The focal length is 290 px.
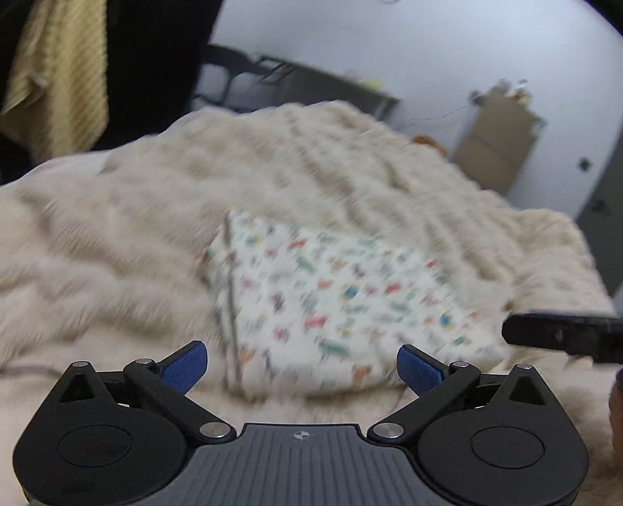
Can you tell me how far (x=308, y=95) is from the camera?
182.1 centimetres

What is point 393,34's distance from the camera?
1.422m

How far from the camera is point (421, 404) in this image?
72mm

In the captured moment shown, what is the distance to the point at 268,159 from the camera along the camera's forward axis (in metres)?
0.521

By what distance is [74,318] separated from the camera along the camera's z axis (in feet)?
0.616

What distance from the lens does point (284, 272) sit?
0.305 metres

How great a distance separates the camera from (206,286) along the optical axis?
0.275 meters

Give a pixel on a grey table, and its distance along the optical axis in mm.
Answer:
(331,88), 1698 mm

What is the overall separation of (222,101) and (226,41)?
0.844 meters

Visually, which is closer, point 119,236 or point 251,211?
point 119,236

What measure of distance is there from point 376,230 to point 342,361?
11.78 inches

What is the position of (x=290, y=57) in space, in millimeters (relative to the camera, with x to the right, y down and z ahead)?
(-103, -1699, 1812)

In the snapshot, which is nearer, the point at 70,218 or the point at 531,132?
the point at 70,218

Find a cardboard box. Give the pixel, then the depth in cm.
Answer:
(495, 143), 120.1 cm

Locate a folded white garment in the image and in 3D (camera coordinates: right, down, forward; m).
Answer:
[331, 307], at (0.026, 0.030, 0.274)

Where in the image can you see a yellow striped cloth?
[59, 74]

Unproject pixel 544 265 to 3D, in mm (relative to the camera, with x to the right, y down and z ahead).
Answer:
(592, -26, 536)

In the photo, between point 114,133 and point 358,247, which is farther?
point 114,133

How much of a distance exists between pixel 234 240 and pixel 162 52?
1.602 metres

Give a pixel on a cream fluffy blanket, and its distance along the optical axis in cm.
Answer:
[135, 241], 26.3 cm

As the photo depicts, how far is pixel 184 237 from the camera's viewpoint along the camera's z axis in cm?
30.7

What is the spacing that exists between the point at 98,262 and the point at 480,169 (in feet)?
5.553
